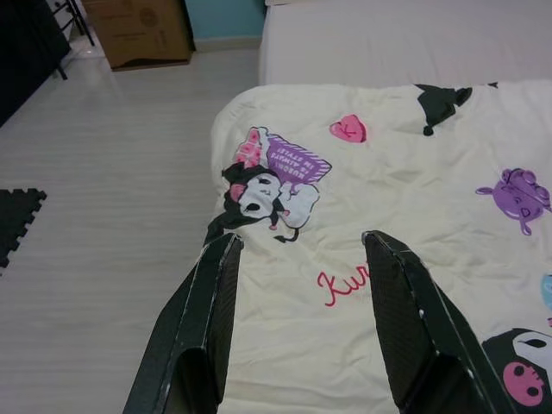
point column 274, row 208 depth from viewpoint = 54.6 cm
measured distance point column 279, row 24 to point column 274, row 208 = 69.0 cm
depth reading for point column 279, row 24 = 99.5 cm
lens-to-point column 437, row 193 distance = 55.0 cm
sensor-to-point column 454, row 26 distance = 96.7 cm
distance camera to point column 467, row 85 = 75.3 cm
